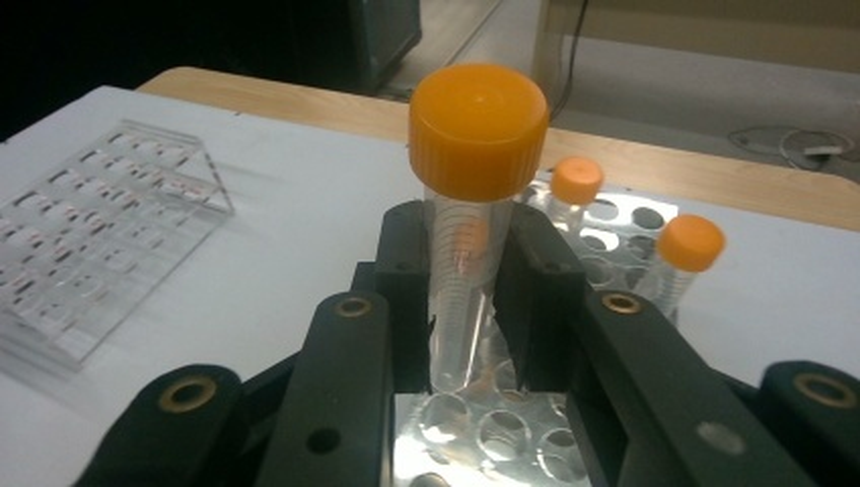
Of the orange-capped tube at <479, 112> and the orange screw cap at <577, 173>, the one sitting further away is the orange screw cap.
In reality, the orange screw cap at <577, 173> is two centimetres wide.
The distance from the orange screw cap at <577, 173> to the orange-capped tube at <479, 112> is fourteen centimetres.
